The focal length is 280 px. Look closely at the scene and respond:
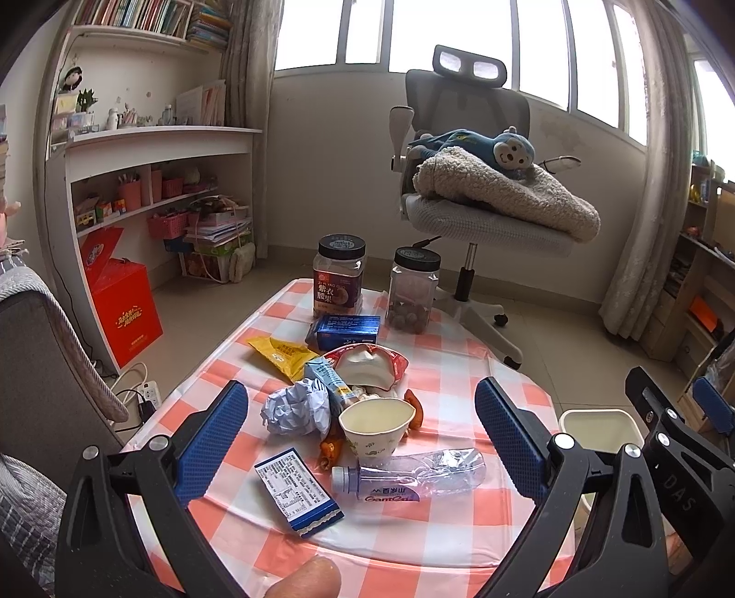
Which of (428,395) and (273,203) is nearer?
(428,395)

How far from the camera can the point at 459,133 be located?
650 mm

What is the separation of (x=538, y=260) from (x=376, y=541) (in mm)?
1474

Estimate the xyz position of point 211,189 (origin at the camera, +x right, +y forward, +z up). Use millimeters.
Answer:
(-790, 1252, 606)

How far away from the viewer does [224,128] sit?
2.944 ft

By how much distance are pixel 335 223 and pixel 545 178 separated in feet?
3.46

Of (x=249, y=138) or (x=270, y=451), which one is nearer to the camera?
(x=270, y=451)

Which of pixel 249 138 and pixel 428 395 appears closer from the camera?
pixel 428 395

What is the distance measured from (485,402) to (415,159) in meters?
0.87

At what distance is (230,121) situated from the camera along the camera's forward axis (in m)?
1.12

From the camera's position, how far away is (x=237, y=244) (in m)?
1.28

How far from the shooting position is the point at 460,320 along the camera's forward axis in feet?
3.10

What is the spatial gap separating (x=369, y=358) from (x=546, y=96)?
1.54 m

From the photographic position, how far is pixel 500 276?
1366mm

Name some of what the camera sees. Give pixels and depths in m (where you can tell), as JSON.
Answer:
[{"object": "table", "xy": [459, 520], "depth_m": 0.245}, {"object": "trash bin", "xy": [597, 425]}, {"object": "blue-edged label card", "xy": [297, 491], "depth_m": 0.255}]

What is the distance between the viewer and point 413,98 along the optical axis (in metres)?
0.81

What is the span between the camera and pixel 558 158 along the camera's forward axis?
2.107 feet

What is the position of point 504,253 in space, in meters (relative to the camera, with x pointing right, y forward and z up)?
(0.732, 1.310, 0.261)
